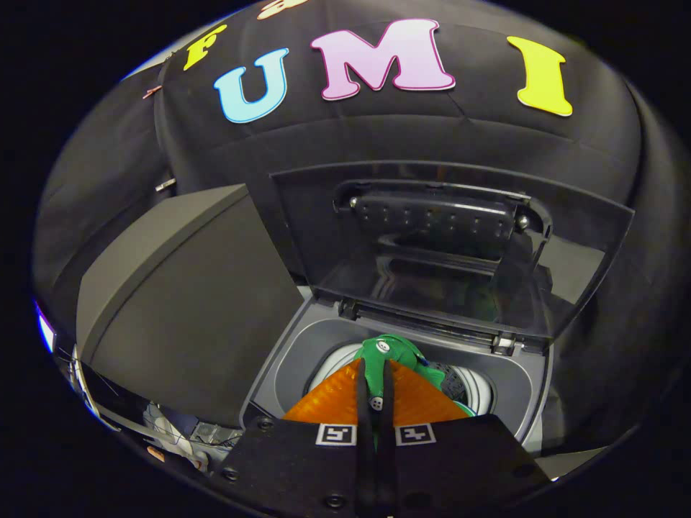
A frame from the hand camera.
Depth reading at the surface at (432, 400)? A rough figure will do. approximately 3 inches
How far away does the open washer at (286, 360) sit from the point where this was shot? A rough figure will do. approximately 11 inches
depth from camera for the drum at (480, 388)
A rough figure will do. approximately 9 inches
